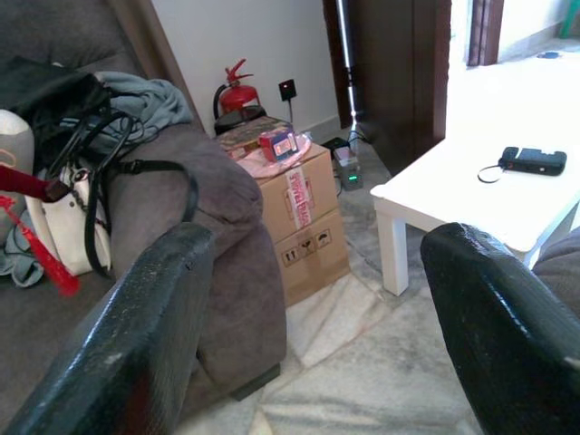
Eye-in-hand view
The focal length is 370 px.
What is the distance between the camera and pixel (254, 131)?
Approximately 105.1 cm.
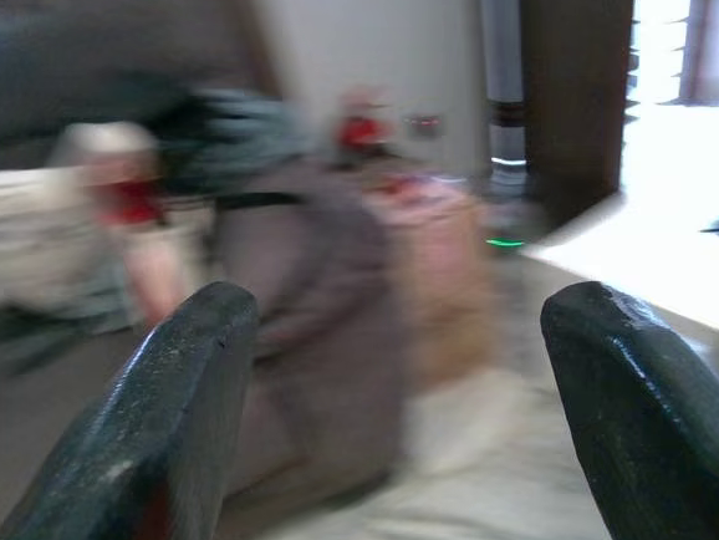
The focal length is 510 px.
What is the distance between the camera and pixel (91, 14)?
Approximately 98.9 cm.
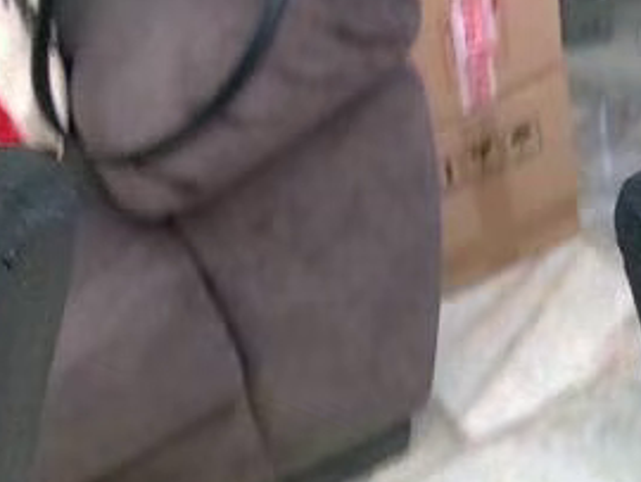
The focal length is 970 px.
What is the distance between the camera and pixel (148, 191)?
Approximately 71.9 cm.
